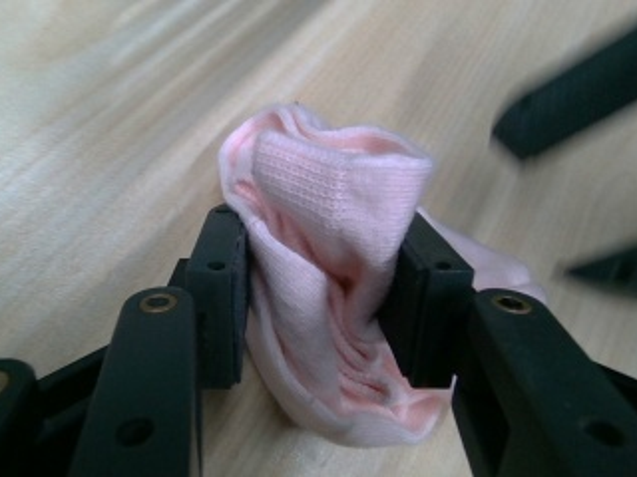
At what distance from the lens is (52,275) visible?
0.302ft

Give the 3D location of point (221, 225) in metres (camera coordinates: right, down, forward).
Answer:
(-0.019, -0.003, 0.085)

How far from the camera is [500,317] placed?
64mm

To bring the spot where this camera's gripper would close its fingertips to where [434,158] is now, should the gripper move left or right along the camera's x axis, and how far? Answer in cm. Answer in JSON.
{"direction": "right", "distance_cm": 3.9}

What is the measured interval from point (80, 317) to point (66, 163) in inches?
1.47

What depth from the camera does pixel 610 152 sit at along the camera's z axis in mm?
196

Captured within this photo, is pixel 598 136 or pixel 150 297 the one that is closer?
pixel 150 297

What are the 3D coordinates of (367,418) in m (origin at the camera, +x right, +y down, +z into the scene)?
(0.010, 0.038, 0.091)

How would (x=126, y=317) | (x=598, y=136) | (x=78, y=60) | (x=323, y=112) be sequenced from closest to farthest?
(x=126, y=317) → (x=78, y=60) → (x=323, y=112) → (x=598, y=136)

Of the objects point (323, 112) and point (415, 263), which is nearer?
point (415, 263)

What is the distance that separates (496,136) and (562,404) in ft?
0.275

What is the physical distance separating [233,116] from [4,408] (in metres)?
0.095

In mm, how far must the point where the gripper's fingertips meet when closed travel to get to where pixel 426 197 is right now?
50

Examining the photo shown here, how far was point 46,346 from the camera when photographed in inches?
3.47

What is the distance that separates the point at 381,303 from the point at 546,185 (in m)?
0.118

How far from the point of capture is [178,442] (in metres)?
0.042

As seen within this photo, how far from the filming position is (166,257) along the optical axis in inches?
4.09

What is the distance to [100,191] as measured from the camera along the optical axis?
3.98 inches

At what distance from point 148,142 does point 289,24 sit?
0.064 m

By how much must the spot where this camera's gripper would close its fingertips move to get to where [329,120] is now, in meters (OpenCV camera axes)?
(0.003, -0.039, 0.024)

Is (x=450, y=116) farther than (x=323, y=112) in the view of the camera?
Yes

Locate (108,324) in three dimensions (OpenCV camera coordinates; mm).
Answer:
(-48, 20, 94)

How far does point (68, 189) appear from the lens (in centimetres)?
9.8

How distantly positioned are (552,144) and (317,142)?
0.068 metres

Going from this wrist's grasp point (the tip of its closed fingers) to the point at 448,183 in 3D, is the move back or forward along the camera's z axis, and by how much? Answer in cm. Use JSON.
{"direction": "forward", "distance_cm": 3.9}

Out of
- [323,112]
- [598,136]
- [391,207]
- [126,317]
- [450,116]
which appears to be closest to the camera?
[126,317]

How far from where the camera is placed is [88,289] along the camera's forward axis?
94mm
